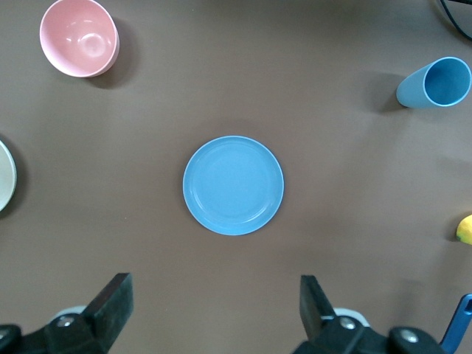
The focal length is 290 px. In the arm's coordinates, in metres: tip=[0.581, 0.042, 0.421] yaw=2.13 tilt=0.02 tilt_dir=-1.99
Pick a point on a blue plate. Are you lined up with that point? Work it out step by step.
Blue plate: pixel (232, 185)
Going straight down, the gripper lands at: (233, 187)
Offset right in the picture: about -0.001 m
Offset up in the picture: about 0.004 m
Picture right, in the arm's axes = (cos(yaw), sin(yaw)) = (cos(2.13), sin(2.13)) = (-0.531, 0.848)
Picture up, in the arm's axes = (-sin(yaw), cos(yaw)) = (-0.848, -0.531)
Move = offset right * picture right + offset up * picture up = -0.001 * (-0.531, 0.848) + 0.004 * (-0.848, -0.531) = (-0.003, -0.003) m
Goal = tip + move = (0.581, 0.042) + (-0.003, -0.003) = (0.578, 0.039) m
Distance to move = sqrt((-0.003)^2 + (-0.003)^2) = 0.004 m
Lined up (within 0.02 m)? 0.004 < 0.02, so yes
